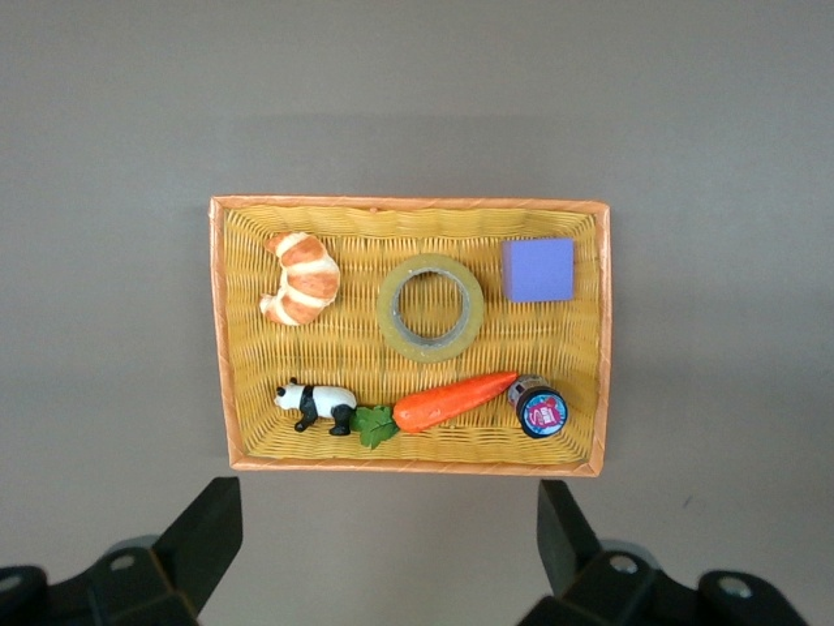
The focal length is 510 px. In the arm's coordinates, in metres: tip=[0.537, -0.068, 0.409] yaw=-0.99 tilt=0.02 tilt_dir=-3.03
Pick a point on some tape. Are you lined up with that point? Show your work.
Tape: at (418, 348)
Going straight down, the gripper lands at: (415, 341)
Offset right in the image ≈ 0.004 m
Offset up in the image ≈ -0.007 m
Image right, in the arm's axes = (cos(yaw), sin(yaw)) = (cos(-0.99), sin(-0.99)) = (0.549, -0.836)
Image up, in the arm's axes = (-sin(yaw), cos(yaw)) = (0.836, 0.549)
Move = offset right × image right + offset up × image up = 0.004 × (0.549, -0.836) + (-0.007) × (0.836, 0.549) = (-0.004, -0.007) m
Target = tip + move = (0.537, -0.068) + (-0.004, -0.007) = (0.533, -0.075) m
Length of the move = √((-0.004)² + (-0.007)²) = 0.008 m
Lined up (within 0.02 m)? 0.008 < 0.02, so yes
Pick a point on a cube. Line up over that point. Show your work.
Cube: at (537, 266)
Going straight down, the gripper lands at: (415, 341)
Offset right in the image ≈ 0.122 m
Offset up in the image ≈ 0.075 m
Image right, in the arm's axes = (cos(yaw), sin(yaw)) = (cos(-0.99), sin(-0.99)) = (0.549, -0.836)
Image up, in the arm's axes = (-sin(yaw), cos(yaw)) = (0.836, 0.549)
Move = offset right × image right + offset up × image up = 0.122 × (0.549, -0.836) + 0.075 × (0.836, 0.549) = (0.130, -0.061) m
Target = tip + move = (0.537, -0.068) + (0.130, -0.061) = (0.667, -0.129) m
Length of the move = √(0.130² + (-0.061)²) = 0.144 m
Lined up before the move (within 0.02 m)? 0.144 ≥ 0.02, so no
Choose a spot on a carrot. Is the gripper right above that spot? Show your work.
Carrot: at (418, 411)
Going straight down, the gripper lands at: (415, 341)
Offset right in the image ≈ 0.003 m
Offset up in the image ≈ -0.078 m
Image right, in the arm's axes = (cos(yaw), sin(yaw)) = (cos(-0.99), sin(-0.99)) = (0.549, -0.836)
Image up, in the arm's axes = (-sin(yaw), cos(yaw)) = (0.836, 0.549)
Move = offset right × image right + offset up × image up = 0.003 × (0.549, -0.836) + (-0.078) × (0.836, 0.549) = (-0.064, -0.045) m
Target = tip + move = (0.537, -0.068) + (-0.064, -0.045) = (0.473, -0.113) m
Length of the move = √((-0.064)² + (-0.045)²) = 0.078 m
Lined up (within 0.02 m)? 0.078 ≥ 0.02, so no
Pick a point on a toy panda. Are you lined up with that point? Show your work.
Toy panda: at (317, 401)
Going straight down, the gripper lands at: (415, 341)
Offset right in the image ≈ -0.108 m
Offset up in the image ≈ -0.067 m
Image right, in the arm's axes = (cos(yaw), sin(yaw)) = (cos(-0.99), sin(-0.99)) = (0.549, -0.836)
Image up, in the arm's axes = (-sin(yaw), cos(yaw)) = (0.836, 0.549)
Move = offset right × image right + offset up × image up = -0.108 × (0.549, -0.836) + (-0.067) × (0.836, 0.549) = (-0.115, 0.054) m
Target = tip + move = (0.537, -0.068) + (-0.115, 0.054) = (0.422, -0.014) m
Length of the move = √((-0.115)² + 0.054²) = 0.127 m
Lined up (within 0.02 m)? 0.127 ≥ 0.02, so no
